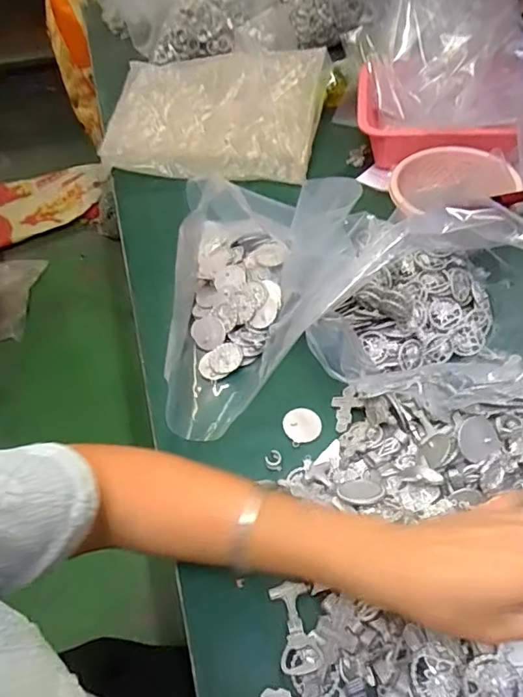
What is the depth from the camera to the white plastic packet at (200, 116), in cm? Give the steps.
Edge pixels: (116, 105), (321, 115)
Real size across the view ~ 32.6 cm
Apparent size = sqrt((321 - 116)**2 + (115 - 105)**2) = 205 px
Focal length ~ 510 px
Distance from the camera = focal length * real size / apparent size = 510 * 32.6 / 205 = 81.1 cm
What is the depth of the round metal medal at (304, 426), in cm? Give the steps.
Edge pixels: (282, 426), (322, 426)
Real size across the view ~ 3.9 cm
Apparent size = 322 - 282 = 40 px
Distance from the camera = focal length * real size / apparent size = 510 * 3.9 / 40 = 49.7 cm
